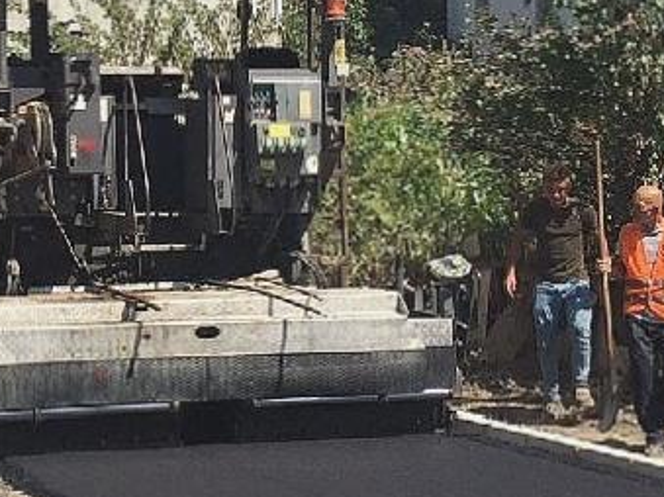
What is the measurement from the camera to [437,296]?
1152 cm

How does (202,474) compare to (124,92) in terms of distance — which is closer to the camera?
(202,474)

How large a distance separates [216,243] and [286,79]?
122cm

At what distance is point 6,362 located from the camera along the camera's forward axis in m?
9.93

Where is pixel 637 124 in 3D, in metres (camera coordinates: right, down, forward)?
(1.86, -0.76, 11.86)

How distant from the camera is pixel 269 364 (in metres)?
10.4

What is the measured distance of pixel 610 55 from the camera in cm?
1153

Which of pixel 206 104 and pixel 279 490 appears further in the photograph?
pixel 206 104

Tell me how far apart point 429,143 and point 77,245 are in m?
4.46

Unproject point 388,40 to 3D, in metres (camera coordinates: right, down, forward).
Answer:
(1.57, -5.75, 53.91)

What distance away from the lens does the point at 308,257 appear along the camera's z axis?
11861 mm

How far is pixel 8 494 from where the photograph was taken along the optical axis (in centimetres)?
957

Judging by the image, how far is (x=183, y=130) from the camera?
460 inches

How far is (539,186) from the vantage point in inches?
509

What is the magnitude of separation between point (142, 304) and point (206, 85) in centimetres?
154

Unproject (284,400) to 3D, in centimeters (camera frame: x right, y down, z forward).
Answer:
(-25, 81, 1049)

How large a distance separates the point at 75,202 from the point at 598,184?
9.84 feet

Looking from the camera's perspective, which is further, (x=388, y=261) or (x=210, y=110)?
(x=388, y=261)

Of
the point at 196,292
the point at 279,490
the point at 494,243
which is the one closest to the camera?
the point at 279,490

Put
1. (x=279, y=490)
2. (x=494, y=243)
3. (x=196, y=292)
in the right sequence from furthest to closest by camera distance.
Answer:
1. (x=494, y=243)
2. (x=196, y=292)
3. (x=279, y=490)

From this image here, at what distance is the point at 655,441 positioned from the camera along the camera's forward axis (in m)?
10.3

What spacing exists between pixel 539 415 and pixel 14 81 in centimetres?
363

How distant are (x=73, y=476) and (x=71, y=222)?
6.78 feet
